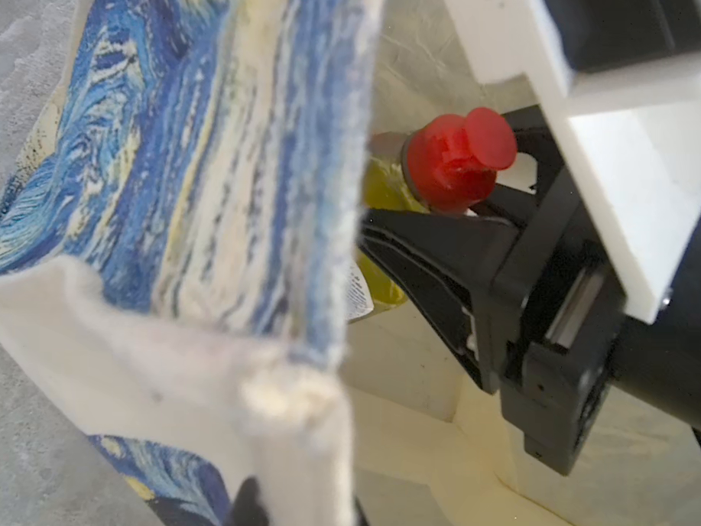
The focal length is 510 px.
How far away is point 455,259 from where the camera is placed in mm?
157

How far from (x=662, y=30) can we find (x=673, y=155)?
0.037 metres

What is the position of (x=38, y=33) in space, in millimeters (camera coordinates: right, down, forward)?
(-193, -133, 286)

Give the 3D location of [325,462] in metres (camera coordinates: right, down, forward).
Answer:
(-0.004, 0.025, 0.072)

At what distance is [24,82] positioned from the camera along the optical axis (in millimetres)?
277

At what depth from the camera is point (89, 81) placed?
184 mm

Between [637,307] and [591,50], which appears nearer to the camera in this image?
[591,50]

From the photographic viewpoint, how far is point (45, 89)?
0.282 meters

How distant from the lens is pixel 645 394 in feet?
0.497

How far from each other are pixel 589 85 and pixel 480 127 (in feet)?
0.257

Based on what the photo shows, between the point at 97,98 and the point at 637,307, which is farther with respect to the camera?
the point at 97,98

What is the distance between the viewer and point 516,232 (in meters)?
0.154

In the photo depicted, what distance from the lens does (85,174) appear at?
17.1 centimetres

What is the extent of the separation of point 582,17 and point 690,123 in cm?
3.2

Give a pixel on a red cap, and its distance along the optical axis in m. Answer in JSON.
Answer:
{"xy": [458, 163], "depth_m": 0.174}

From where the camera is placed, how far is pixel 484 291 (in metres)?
0.145

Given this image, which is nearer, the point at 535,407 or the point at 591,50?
the point at 591,50

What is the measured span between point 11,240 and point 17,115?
0.265ft
